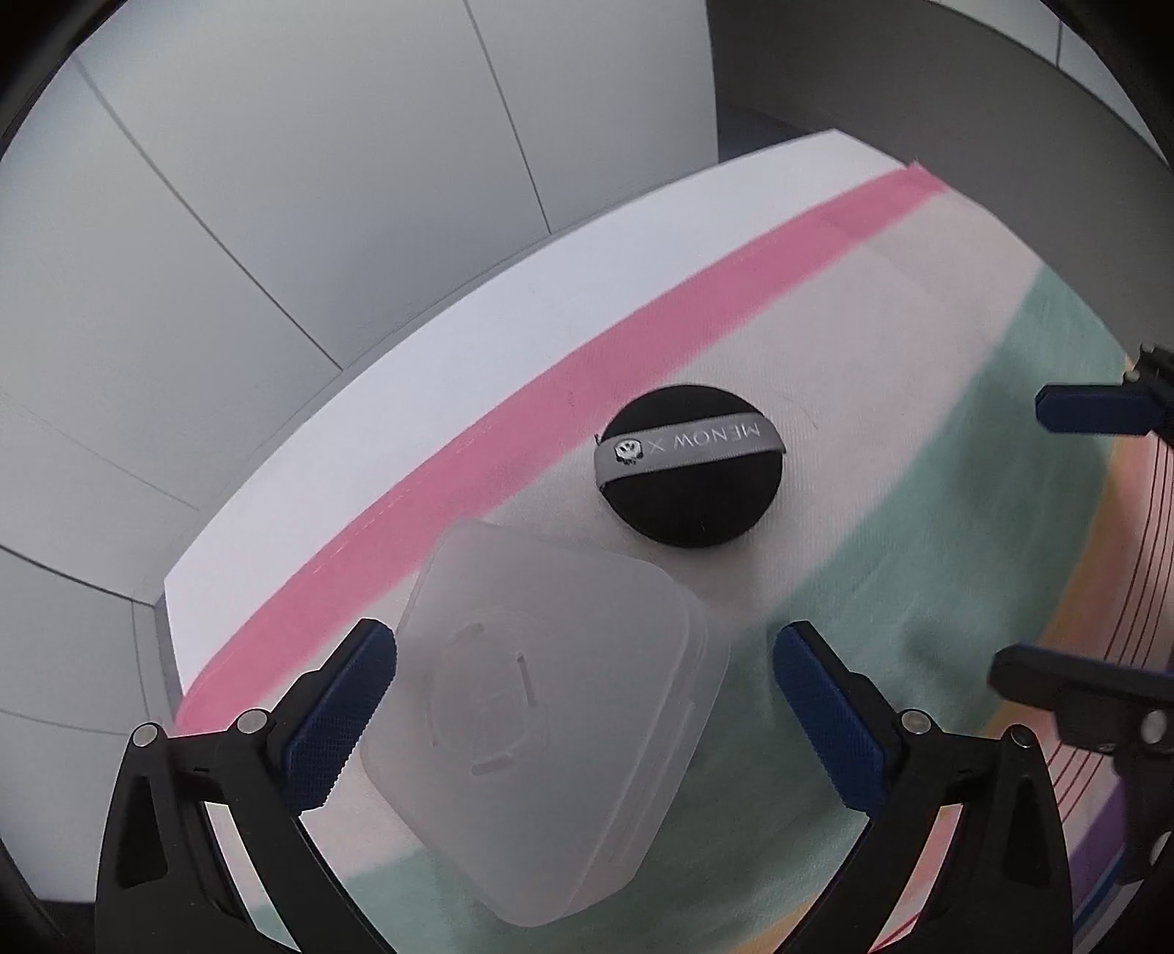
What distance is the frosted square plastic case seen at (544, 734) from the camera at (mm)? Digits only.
116
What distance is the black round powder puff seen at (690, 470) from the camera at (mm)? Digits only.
124
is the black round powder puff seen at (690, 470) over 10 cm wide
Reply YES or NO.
NO
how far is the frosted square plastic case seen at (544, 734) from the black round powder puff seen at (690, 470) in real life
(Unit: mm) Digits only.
86
